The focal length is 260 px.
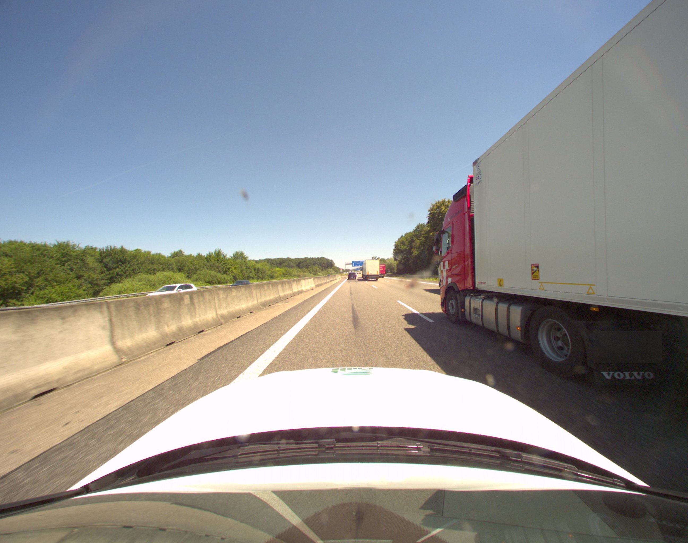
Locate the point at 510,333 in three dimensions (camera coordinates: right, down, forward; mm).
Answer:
(3056, 1196, 4862)

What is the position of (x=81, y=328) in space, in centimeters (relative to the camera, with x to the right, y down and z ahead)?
(-432, 93, 415)

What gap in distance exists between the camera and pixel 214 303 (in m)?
8.14

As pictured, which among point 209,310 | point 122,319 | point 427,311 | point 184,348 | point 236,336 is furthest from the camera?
point 427,311

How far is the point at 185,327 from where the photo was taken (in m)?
6.55

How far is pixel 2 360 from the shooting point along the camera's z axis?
320cm

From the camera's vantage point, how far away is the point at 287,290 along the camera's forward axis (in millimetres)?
17206

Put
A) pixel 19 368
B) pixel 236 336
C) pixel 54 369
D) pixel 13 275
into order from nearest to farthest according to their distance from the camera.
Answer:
pixel 19 368
pixel 54 369
pixel 236 336
pixel 13 275

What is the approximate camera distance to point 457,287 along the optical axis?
713 centimetres

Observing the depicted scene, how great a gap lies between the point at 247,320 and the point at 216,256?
77.4 m

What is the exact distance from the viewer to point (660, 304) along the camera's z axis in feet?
7.82

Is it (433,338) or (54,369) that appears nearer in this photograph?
(54,369)

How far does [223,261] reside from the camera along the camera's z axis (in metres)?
77.3

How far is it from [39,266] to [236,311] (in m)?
48.9

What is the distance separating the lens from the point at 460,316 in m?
7.03

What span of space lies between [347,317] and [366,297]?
24.0ft

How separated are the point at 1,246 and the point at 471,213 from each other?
96420mm

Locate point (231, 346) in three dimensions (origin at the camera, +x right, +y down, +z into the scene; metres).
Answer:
(-2.47, 1.60, 5.41)

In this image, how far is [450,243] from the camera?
23.9 ft

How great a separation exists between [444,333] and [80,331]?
6.96m

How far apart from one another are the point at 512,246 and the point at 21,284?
2127 inches

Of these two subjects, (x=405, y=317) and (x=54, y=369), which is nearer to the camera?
(x=54, y=369)
